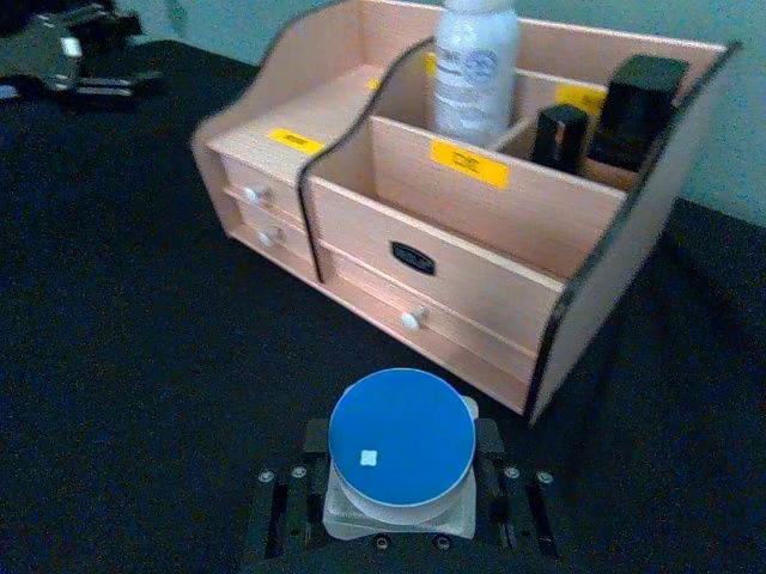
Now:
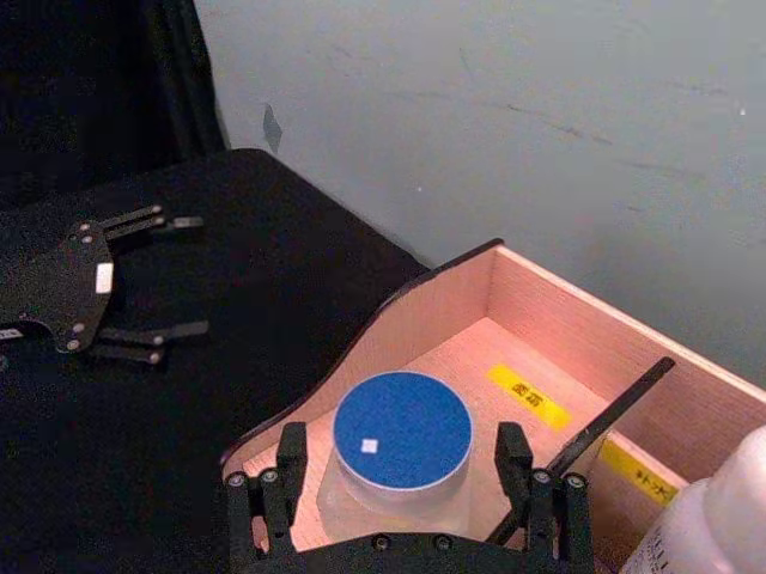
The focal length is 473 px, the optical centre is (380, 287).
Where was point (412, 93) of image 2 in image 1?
out of view
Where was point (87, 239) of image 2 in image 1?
[51, 26]
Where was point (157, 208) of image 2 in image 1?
[99, 6]
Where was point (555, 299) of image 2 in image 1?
[402, 17]
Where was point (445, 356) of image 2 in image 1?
[338, 83]
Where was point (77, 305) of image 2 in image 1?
[55, 63]
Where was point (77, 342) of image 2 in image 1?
[63, 85]
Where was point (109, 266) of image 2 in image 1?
[74, 40]
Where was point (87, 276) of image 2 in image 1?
[58, 46]
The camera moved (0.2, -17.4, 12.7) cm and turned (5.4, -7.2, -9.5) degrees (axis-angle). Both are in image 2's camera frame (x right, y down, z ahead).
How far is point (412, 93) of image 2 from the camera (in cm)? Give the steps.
Match in image 1: out of view, so can't triangulate
Depth ≈ 41.0 cm
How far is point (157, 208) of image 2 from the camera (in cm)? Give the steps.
Match in image 1: (99, 6)
Lens distortion: small
With the camera's turn undone = (99, 6) rotated by (-5.4, 7.2, 9.5) degrees = (226, 44)
Shift in y = 44 - 208 = -164 px
Pixels from centre = 44 - 287 = -243 px
Depth = (focal length × move down - pixels from centre × move ahead) / shift = (473 × (-17.4) - (-243) × 12.7) / (-164) = (-8230.2 - (-3086.1)) / (-164) = -5144.1 / (-164) = 31.4 cm
